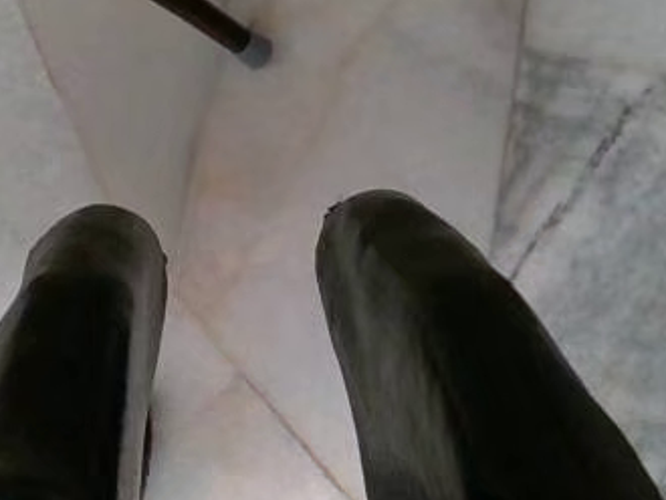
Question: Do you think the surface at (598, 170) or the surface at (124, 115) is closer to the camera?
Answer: The surface at (124, 115)

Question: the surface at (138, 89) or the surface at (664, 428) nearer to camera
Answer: The surface at (138, 89)

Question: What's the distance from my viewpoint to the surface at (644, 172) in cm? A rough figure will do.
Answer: Approx. 76 cm

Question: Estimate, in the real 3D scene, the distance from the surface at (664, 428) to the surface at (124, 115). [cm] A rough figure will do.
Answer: Approx. 53 cm

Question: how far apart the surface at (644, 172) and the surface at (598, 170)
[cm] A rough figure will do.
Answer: Approx. 4 cm

